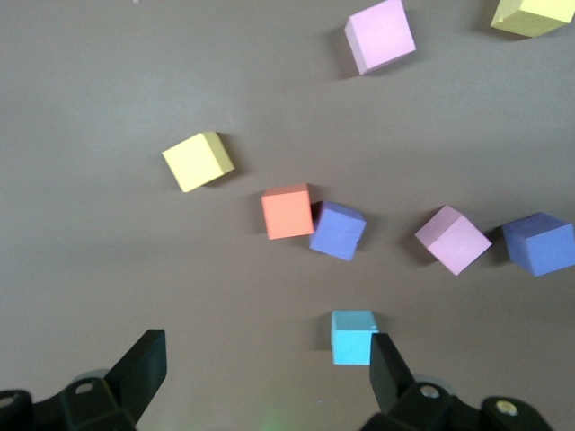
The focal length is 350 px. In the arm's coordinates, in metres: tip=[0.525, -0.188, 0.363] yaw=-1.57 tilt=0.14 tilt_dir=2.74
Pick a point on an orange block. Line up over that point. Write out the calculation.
Orange block: at (286, 206)
Going straight down, the gripper lands at: (295, 215)
Gap right in the image ≈ -0.012 m
Gap up in the image ≈ 0.013 m
Image right, in the arm's axes = (cos(yaw), sin(yaw)) = (cos(-1.57), sin(-1.57)) = (0.001, -1.000)
Image up, in the arm's axes = (-sin(yaw), cos(yaw)) = (1.000, 0.001)
Move = gap right × image right + gap up × image up = -0.012 × (0.001, -1.000) + 0.013 × (1.000, 0.001) = (0.013, 0.012) m
Goal = tip + move = (0.525, -0.188) + (0.013, 0.012) = (0.538, -0.176) m
Distance to move = √(0.013² + 0.012²) = 0.018 m
Lined up before moving (within 0.02 m)? 0.018 < 0.02, so yes
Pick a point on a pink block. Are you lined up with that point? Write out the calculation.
Pink block: at (450, 237)
Going straight down, the gripper lands at: (295, 215)
Gap right in the image ≈ 0.206 m
Gap up in the image ≈ -0.033 m
Image right, in the arm's axes = (cos(yaw), sin(yaw)) = (cos(-1.57), sin(-1.57)) = (0.001, -1.000)
Image up, in the arm's axes = (-sin(yaw), cos(yaw)) = (1.000, 0.001)
Move = gap right × image right + gap up × image up = 0.206 × (0.001, -1.000) + (-0.033) × (1.000, 0.001) = (-0.033, -0.206) m
Goal = tip + move = (0.525, -0.188) + (-0.033, -0.206) = (0.492, -0.394) m
Distance to move = √((-0.033)² + (-0.206)²) = 0.209 m
Lined up (within 0.02 m)? 0.209 ≥ 0.02, so no
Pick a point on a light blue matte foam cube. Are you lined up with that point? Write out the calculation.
Light blue matte foam cube: at (340, 224)
Going straight down, the gripper lands at: (295, 215)
Gap right in the image ≈ 0.059 m
Gap up in the image ≈ -0.015 m
Image right, in the arm's axes = (cos(yaw), sin(yaw)) = (cos(-1.57), sin(-1.57)) = (0.001, -1.000)
Image up, in the arm's axes = (-sin(yaw), cos(yaw)) = (1.000, 0.001)
Move = gap right × image right + gap up × image up = 0.059 × (0.001, -1.000) + (-0.015) × (1.000, 0.001) = (-0.015, -0.059) m
Goal = tip + move = (0.525, -0.188) + (-0.015, -0.059) = (0.510, -0.247) m
Distance to move = √((-0.015)² + (-0.059)²) = 0.061 m
Lined up (within 0.02 m)? 0.061 ≥ 0.02, so no
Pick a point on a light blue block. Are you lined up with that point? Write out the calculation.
Light blue block: at (354, 327)
Going straight down, the gripper lands at: (295, 215)
Gap right in the image ≈ 0.084 m
Gap up in the image ≈ -0.177 m
Image right, in the arm's axes = (cos(yaw), sin(yaw)) = (cos(-1.57), sin(-1.57)) = (0.001, -1.000)
Image up, in the arm's axes = (-sin(yaw), cos(yaw)) = (1.000, 0.001)
Move = gap right × image right + gap up × image up = 0.084 × (0.001, -1.000) + (-0.177) × (1.000, 0.001) = (-0.177, -0.084) m
Goal = tip + move = (0.525, -0.188) + (-0.177, -0.084) = (0.348, -0.272) m
Distance to move = √((-0.177)² + (-0.084)²) = 0.196 m
Lined up (within 0.02 m)? 0.196 ≥ 0.02, so no
